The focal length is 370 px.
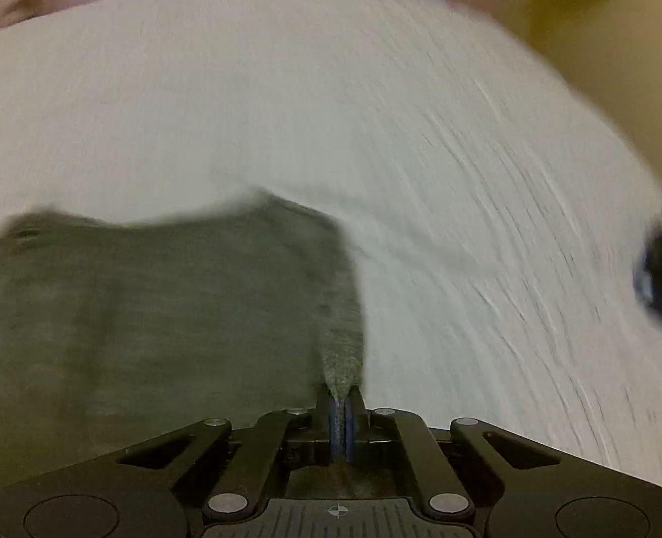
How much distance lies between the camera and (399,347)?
0.252 meters

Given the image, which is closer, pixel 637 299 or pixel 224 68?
pixel 637 299

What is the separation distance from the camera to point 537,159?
471mm

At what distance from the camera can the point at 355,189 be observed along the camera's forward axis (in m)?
0.346

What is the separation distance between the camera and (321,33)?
0.611 m

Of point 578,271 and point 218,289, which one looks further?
point 578,271

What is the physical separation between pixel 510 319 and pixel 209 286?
0.233 m

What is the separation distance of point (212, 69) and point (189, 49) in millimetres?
103

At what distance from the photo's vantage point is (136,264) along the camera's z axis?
0.226 metres

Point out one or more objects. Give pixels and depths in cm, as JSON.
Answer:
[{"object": "bedspread", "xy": [439, 156], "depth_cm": 41.2}, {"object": "shorts", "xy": [136, 318], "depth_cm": 20.4}, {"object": "taut ridge", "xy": [341, 343], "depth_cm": 22.1}]

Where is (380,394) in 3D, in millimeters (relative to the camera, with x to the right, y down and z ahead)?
(31, 78, 225)

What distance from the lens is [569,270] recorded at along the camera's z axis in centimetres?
34.5

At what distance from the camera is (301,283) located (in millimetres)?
247

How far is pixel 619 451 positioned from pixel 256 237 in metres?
0.358

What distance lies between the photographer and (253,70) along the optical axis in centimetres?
47.4

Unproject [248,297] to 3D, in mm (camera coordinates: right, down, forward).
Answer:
(-50, 17, 226)

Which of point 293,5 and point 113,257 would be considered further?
point 293,5

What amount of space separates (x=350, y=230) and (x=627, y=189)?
0.563 meters
